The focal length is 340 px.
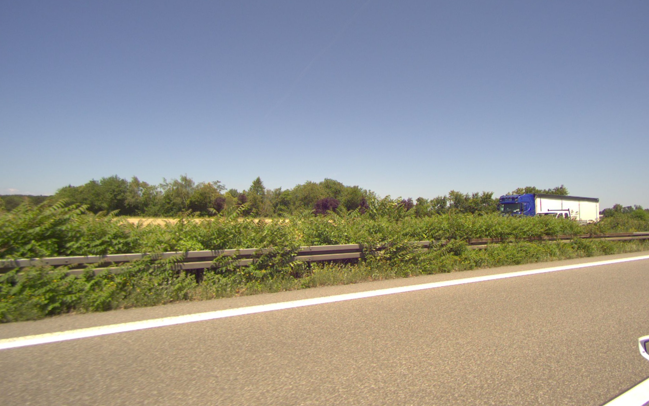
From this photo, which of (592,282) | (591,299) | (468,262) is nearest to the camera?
(591,299)

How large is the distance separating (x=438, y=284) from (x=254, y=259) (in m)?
3.58

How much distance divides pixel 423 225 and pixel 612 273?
4.55m

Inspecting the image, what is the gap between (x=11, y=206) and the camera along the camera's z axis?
5.67 metres

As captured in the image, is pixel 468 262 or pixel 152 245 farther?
pixel 468 262

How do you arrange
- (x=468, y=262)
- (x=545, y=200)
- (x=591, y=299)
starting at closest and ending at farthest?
(x=591, y=299) → (x=468, y=262) → (x=545, y=200)

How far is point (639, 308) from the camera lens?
16.8ft

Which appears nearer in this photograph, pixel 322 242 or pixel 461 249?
pixel 322 242

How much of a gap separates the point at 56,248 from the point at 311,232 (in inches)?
183

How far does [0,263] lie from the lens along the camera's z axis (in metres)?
4.52

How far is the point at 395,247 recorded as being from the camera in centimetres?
801

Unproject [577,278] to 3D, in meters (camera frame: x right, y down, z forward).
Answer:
(5.42, 1.56, 7.15)

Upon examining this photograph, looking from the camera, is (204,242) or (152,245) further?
(204,242)

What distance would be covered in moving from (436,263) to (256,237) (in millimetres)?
4391

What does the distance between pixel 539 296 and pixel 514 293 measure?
0.39 m

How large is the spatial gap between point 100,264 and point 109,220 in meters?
0.72

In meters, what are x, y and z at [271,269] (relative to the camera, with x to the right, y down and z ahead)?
(-1.03, 1.24, 6.51)

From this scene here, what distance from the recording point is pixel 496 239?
10.2 meters

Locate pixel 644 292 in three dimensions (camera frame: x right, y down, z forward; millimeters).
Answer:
(5862, 1585, 6087)

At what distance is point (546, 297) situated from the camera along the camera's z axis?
18.8 ft

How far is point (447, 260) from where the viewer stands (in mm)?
8434

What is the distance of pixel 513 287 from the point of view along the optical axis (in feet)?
20.8

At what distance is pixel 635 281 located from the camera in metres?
7.12
